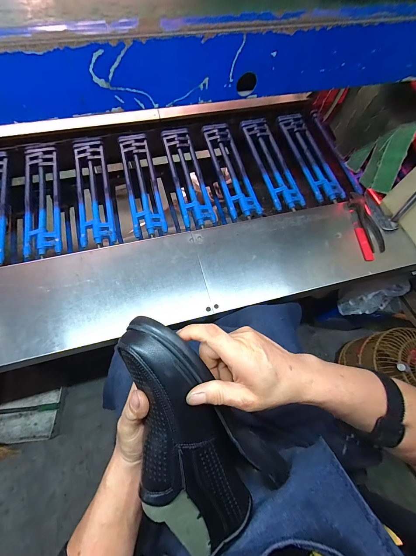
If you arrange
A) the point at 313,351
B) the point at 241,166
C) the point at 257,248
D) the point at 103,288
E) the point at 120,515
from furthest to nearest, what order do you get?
the point at 313,351 > the point at 241,166 > the point at 257,248 > the point at 103,288 > the point at 120,515

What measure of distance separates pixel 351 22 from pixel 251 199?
0.48 m

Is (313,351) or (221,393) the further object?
(313,351)

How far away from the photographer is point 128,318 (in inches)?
21.99

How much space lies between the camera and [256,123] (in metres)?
0.90

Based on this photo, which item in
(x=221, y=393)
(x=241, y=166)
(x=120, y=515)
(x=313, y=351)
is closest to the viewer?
(x=221, y=393)

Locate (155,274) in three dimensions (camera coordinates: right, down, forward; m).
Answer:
(-0.127, -0.009, 0.606)

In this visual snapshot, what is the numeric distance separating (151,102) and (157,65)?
4.2 centimetres

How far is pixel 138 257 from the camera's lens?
24.49 inches

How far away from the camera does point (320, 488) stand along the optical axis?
264 millimetres

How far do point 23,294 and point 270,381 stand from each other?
0.59m

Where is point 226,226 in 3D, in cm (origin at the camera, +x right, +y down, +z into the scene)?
(5.0, -13.7, 67.3)

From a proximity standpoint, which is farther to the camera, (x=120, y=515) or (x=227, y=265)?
(x=227, y=265)

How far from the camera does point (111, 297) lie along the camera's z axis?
576 mm

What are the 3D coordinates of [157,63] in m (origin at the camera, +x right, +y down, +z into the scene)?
(-0.059, -0.247, 0.288)

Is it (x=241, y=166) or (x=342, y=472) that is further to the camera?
(x=241, y=166)

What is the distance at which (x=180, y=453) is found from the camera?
240 mm

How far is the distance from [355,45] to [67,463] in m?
1.52

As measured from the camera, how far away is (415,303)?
1.10 metres

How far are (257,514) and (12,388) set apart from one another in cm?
131.2

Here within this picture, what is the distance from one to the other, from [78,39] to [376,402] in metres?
0.49

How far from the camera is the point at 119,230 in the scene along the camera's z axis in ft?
3.07

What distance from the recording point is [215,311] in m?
0.58
